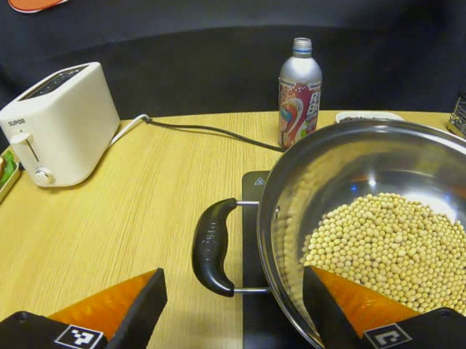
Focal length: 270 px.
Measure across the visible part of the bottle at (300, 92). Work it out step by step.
Real size ≈ 5.9 cm
Edge pixels: (278, 92), (320, 92)
Size in pixels = 320 - 278 = 42 px
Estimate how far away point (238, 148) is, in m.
0.436
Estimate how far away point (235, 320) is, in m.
0.211
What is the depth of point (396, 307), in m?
0.085
